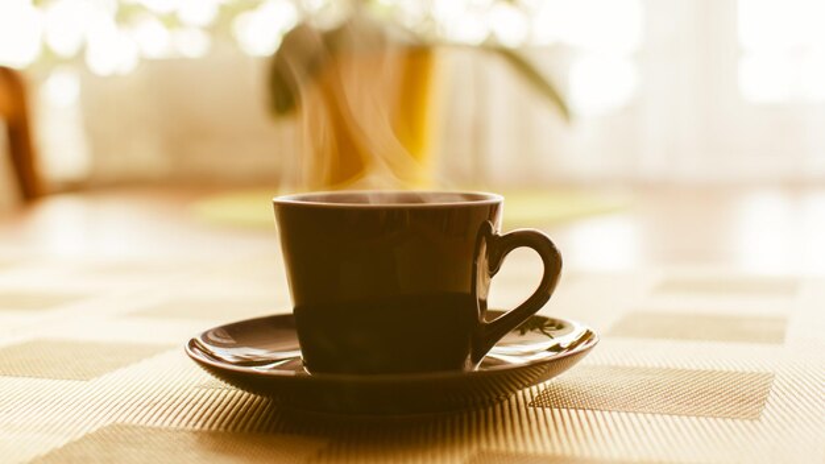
Depth of the saucer seen at column 384, row 394 from the viewer?
[A] 54.5 centimetres
[B] 26.4 centimetres
[C] 112.5 centimetres
-> [A]
Has the green leaf seen at column 535, row 79 got more than 100 centimetres of space between it and the camera?
[A] No
[B] Yes
-> [B]
Calculate the distance from the dark brown ceramic cup seen at column 401, row 278 to the cup handle seen at column 492, row 269.
[A] 6.0 centimetres
[B] 3.1 centimetres
[C] 8.4 centimetres
[D] 4.3 centimetres
-> [D]
Find the distance between the cup handle and the camera.
[A] 99.7 centimetres
[B] 60.7 centimetres
-> [B]
Looking at this photo, what's the depth of the dark brown ceramic cup seen at column 401, row 278?
[A] 57.9 centimetres
[B] 35.7 centimetres
[C] 22.0 centimetres
[D] 94.0 centimetres
-> [A]
Distance of the surface at column 327, row 323 from the lens?
[A] 31.1 centimetres
[B] 209.1 centimetres
[C] 110.8 centimetres
[D] 58.8 centimetres
-> [D]
